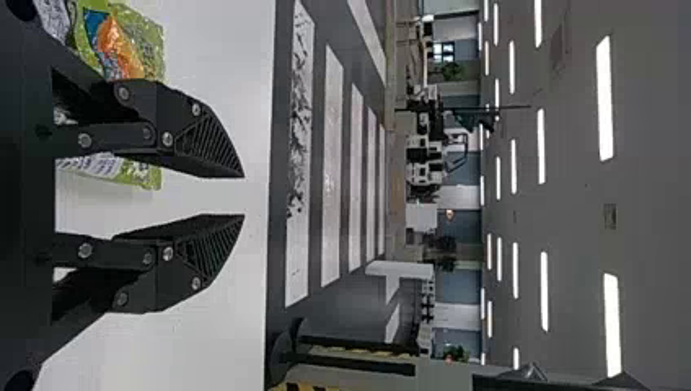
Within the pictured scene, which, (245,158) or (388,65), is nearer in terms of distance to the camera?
(245,158)

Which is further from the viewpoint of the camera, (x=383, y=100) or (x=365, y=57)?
(x=383, y=100)

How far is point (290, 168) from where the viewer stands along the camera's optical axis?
252.8 cm

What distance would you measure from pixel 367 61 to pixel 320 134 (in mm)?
2454

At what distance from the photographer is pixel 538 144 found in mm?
6157

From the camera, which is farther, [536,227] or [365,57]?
[536,227]

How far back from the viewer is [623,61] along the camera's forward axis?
3294 mm

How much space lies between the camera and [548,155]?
5620 mm

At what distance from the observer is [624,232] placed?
127.79 inches

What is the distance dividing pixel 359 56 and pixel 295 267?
10.065 feet

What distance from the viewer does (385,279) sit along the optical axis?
256.21 inches

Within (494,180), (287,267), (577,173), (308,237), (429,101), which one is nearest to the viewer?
(287,267)

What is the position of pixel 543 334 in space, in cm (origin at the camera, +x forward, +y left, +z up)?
(575.4, -315.2, -231.1)

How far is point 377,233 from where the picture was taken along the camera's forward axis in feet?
18.611

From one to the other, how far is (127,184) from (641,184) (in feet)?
12.387

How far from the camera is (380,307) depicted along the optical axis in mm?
5989

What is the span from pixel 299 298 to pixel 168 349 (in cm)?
233.7

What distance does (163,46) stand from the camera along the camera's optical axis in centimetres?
40.2

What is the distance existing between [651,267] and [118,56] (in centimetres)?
371.9

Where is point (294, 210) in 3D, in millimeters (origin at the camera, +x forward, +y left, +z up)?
(2569, 412, -123)

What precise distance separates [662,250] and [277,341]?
293.7cm

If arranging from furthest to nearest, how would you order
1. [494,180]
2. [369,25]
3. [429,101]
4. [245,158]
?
[494,180]
[429,101]
[369,25]
[245,158]

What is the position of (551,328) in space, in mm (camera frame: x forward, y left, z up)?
(5380, -3073, -2062)
